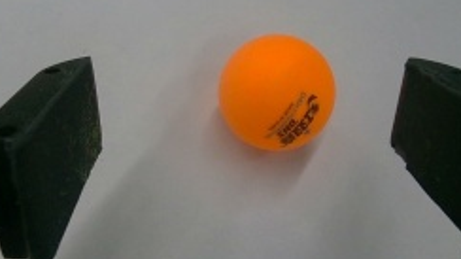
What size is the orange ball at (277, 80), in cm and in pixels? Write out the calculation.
Real size ≈ 3.8 cm
Opposite edges: (277, 34), (277, 150)
Size in pixels = 150 - 34 = 116 px
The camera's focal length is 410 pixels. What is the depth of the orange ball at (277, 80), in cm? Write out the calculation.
Depth = focal length · real size / size in pixels = 410 · 3.8 / 116 = 13.4 cm
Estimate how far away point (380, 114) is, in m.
0.173
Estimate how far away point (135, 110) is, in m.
0.152
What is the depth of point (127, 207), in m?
0.136
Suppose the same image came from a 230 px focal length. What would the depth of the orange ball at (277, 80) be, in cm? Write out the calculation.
Depth = focal length · real size / size in pixels = 230 · 3.8 / 116 = 7.5 cm
